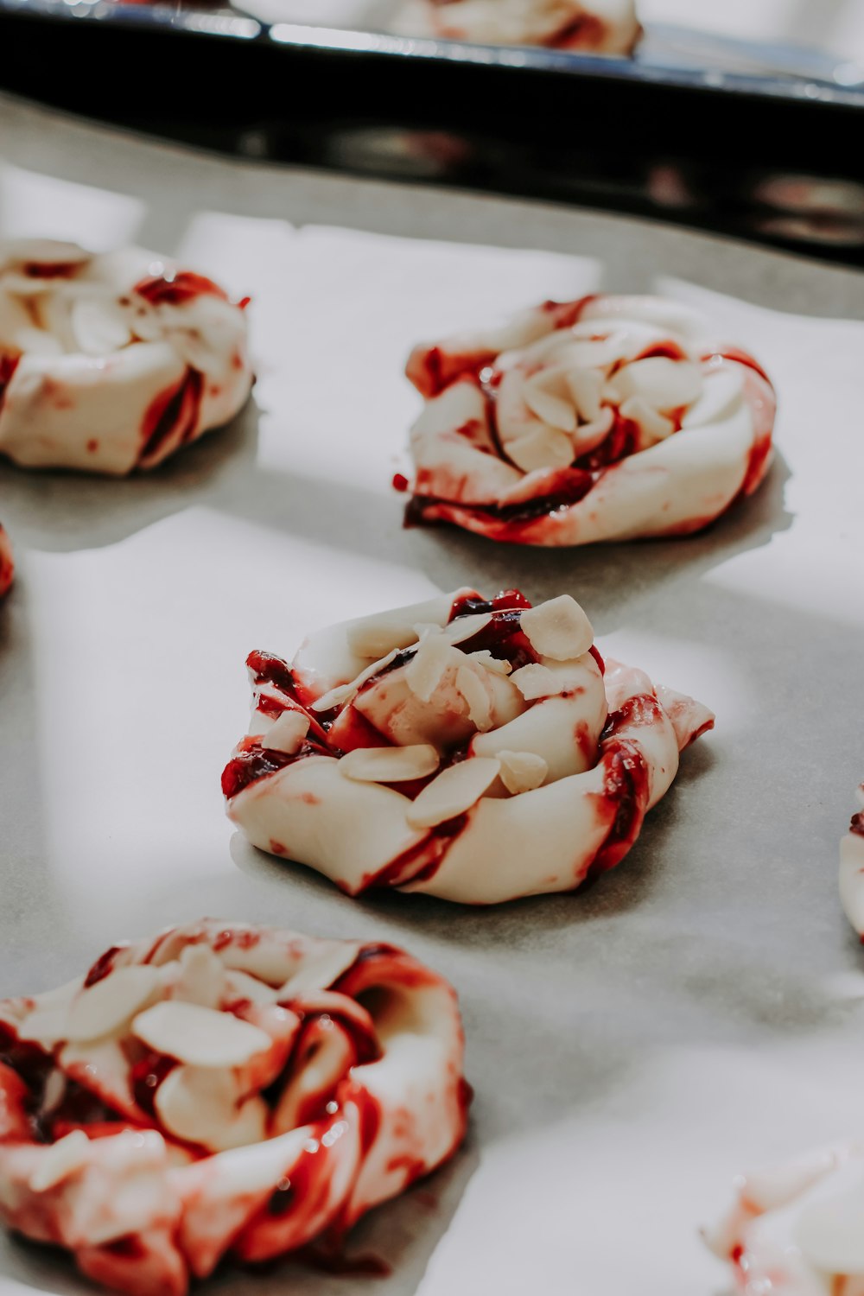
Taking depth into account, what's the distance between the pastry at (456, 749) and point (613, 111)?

~8.4 inches

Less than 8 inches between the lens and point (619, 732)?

no

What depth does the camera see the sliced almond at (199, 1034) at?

~12.8 inches

